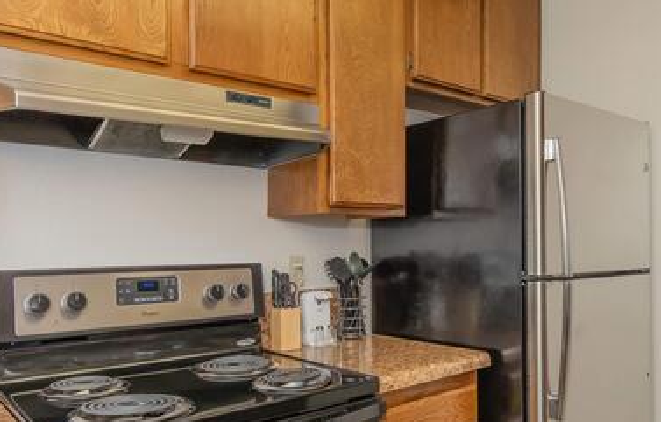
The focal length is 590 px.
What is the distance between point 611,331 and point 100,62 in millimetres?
1790

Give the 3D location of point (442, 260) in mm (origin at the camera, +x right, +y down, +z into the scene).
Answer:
(386, 172, 2046)

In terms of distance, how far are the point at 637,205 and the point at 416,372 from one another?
1.13 meters

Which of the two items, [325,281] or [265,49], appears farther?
[325,281]

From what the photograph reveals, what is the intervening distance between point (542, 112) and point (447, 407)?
0.92 meters

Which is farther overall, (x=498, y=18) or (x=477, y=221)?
(x=498, y=18)

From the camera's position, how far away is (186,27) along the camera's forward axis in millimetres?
1531

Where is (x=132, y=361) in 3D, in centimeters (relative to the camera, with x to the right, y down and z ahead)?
(-54, 41, 158)

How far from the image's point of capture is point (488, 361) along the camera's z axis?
184 cm

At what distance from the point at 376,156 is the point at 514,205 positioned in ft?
1.49

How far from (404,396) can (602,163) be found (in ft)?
3.47

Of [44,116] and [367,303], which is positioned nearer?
[44,116]

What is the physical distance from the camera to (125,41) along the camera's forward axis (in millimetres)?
1417

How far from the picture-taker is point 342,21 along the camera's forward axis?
1854 millimetres

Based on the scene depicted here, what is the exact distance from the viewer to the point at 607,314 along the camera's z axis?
6.59 ft

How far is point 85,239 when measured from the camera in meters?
1.62

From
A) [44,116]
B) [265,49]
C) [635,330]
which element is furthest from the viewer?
[635,330]

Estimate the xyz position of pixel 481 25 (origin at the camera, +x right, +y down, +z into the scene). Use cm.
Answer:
(59, -72, 237)

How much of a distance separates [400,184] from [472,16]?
80 centimetres

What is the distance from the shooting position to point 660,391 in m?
2.25

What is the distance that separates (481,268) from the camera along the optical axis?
6.30 feet

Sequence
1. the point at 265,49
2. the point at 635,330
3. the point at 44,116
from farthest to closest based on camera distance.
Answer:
the point at 635,330 > the point at 265,49 > the point at 44,116

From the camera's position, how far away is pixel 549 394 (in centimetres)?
179
